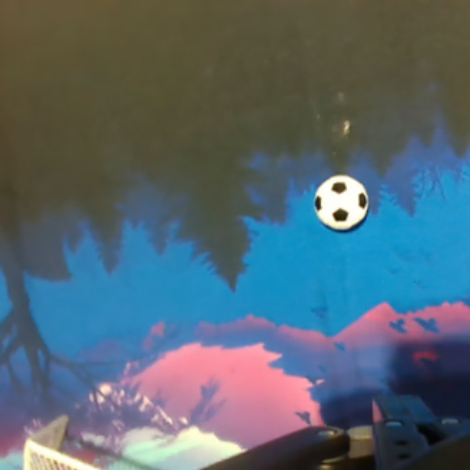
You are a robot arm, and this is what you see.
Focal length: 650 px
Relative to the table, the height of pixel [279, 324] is 0 millimeters.
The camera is 450 millimeters above the table.
